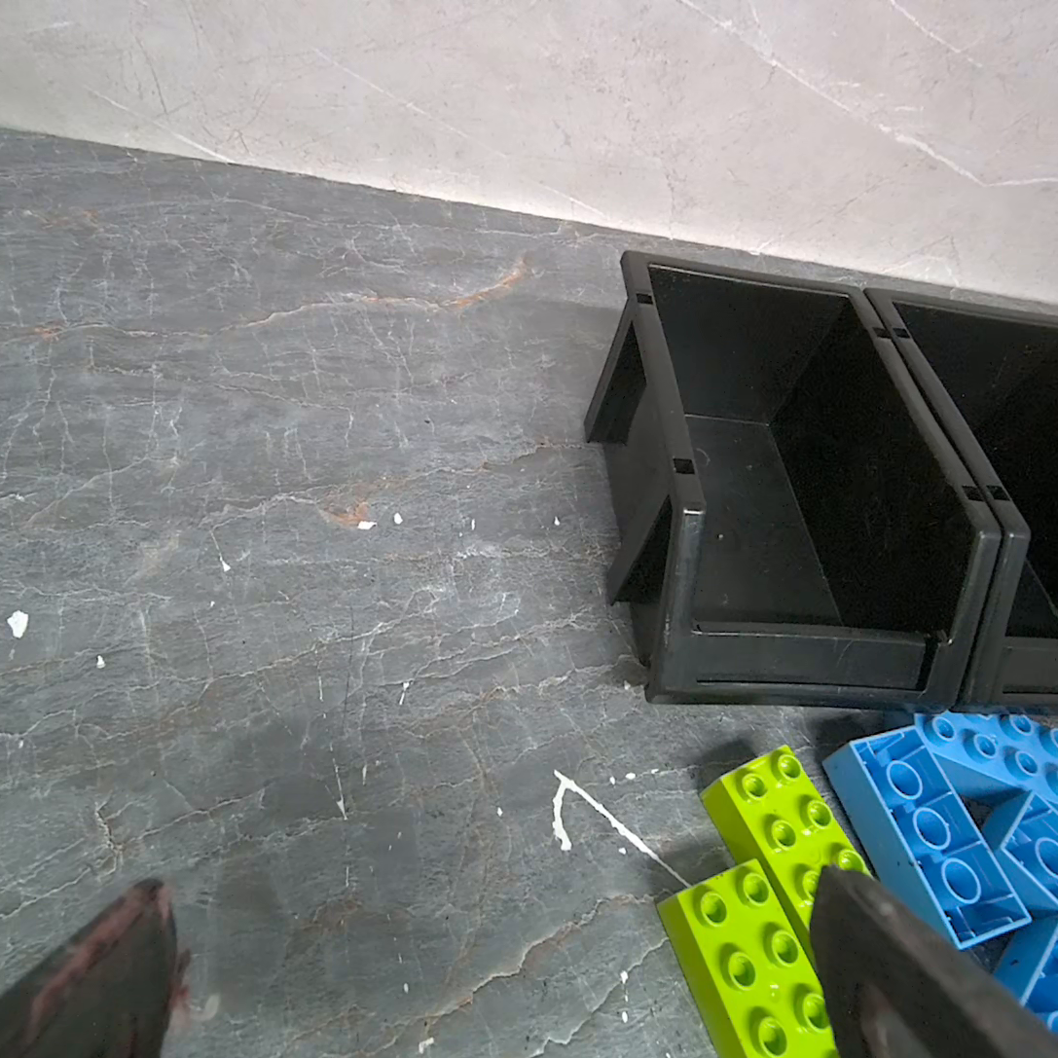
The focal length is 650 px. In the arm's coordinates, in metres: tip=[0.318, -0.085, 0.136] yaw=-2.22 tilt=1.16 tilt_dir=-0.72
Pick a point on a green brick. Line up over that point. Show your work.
Green brick: pixel (772, 817)
Where the gripper would land: (431, 1038)
Error right in the image ≈ 0.111 m
Error up in the image ≈ 0.057 m
Image right, in the arm's axes = (cos(yaw), sin(yaw)) = (cos(-2.22), sin(-2.22)) = (-0.605, -0.797)
Image up, in the arm's axes = (-sin(yaw), cos(yaw)) = (0.797, -0.605)
Move = error right × image right + error up × image up = 0.111 × (-0.605, -0.797) + 0.057 × (0.797, -0.605) = (-0.022, -0.123) m
Goal = tip + move = (0.318, -0.085) + (-0.022, -0.123) = (0.296, -0.208) m
Distance to move = √((-0.022)² + (-0.123)²) = 0.125 m
Already lined up (within 0.02 m)? 0.125 ≥ 0.02, so no
